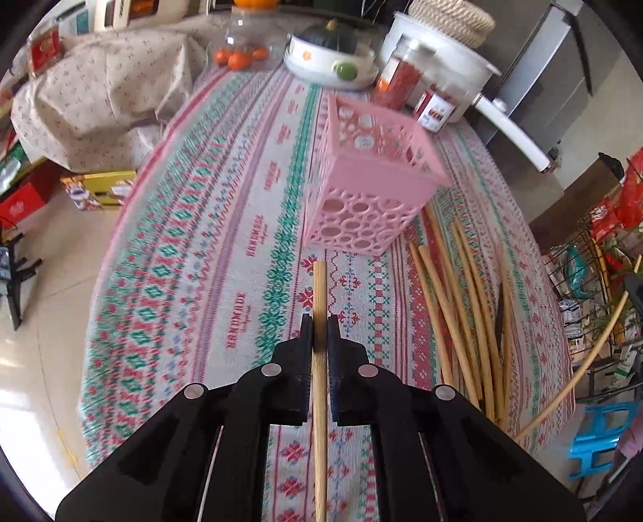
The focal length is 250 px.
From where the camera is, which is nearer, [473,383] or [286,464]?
[286,464]

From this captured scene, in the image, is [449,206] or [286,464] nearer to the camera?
[286,464]

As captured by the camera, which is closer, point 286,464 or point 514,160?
point 286,464

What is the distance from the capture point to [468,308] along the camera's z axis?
0.712ft

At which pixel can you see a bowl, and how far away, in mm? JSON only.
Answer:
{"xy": [328, 64], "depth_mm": 293}

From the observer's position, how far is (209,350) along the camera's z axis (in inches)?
5.83

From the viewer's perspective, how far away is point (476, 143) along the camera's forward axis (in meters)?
0.429

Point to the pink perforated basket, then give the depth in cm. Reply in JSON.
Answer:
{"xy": [373, 181], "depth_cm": 13.8}

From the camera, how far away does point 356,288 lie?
199 millimetres

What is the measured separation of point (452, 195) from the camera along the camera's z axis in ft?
0.985

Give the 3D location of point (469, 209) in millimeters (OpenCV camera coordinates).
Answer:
(209, -75, 299)

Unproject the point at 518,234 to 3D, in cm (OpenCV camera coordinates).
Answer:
(33.0, -4.7, 31.6)

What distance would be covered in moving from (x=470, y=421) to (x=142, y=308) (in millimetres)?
198

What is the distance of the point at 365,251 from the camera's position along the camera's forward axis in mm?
212

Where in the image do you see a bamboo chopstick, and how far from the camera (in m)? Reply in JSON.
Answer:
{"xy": [320, 289], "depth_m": 0.125}

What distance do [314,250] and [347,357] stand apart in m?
0.129

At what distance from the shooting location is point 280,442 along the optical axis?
13.0 cm

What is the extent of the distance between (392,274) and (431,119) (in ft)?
0.923

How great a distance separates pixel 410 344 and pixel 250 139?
264mm

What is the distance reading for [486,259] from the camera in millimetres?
258

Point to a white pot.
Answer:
(440, 56)
